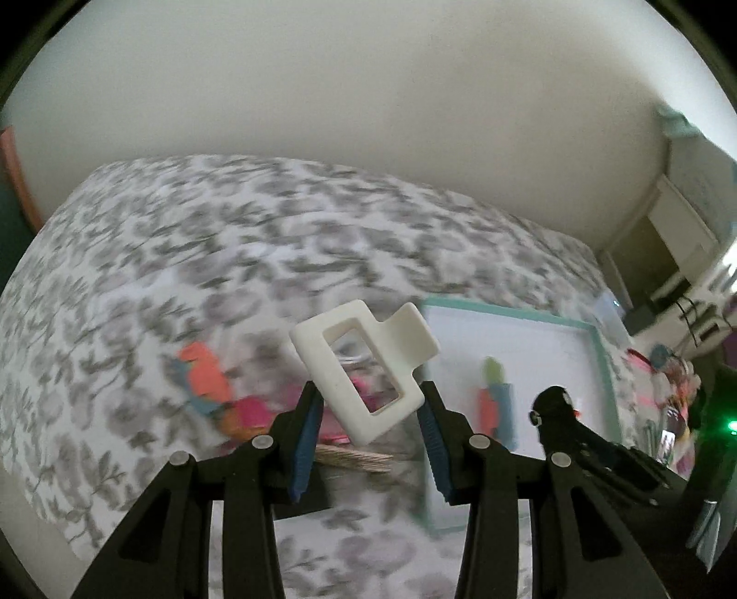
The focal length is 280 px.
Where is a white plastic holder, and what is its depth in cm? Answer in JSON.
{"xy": [403, 342], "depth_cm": 11.1}
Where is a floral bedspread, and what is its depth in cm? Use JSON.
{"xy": [160, 256], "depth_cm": 30.2}
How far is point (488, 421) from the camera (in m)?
0.244
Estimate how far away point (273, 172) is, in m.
0.423
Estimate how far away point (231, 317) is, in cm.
27.9
